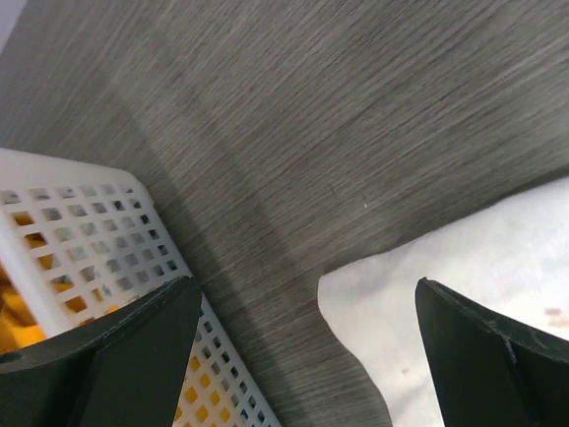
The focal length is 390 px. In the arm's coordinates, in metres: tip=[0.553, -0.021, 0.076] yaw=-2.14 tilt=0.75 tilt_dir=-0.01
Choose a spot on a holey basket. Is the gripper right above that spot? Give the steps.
Holey basket: pixel (108, 250)
Where the gripper would land: (356, 248)
Error right in the picture ≈ -0.105 m
Error up in the picture ≈ 0.001 m
Picture right, in the arm's axes = (cos(yaw), sin(yaw)) = (cos(-2.14), sin(-2.14)) = (-0.539, -0.842)
Picture up, in the arm's axes = (-sin(yaw), cos(yaw)) = (0.842, -0.539)
Move = error right × picture right + error up × picture up = -0.105 × (-0.539, -0.842) + 0.001 × (0.842, -0.539) = (0.057, 0.088) m
New position = tip + move = (0.553, -0.021) + (0.057, 0.088) = (0.610, 0.067) m
Distance to move = √(0.057² + 0.088²) = 0.105 m
Lined up (within 0.02 m)? 0.105 ≥ 0.02, so no
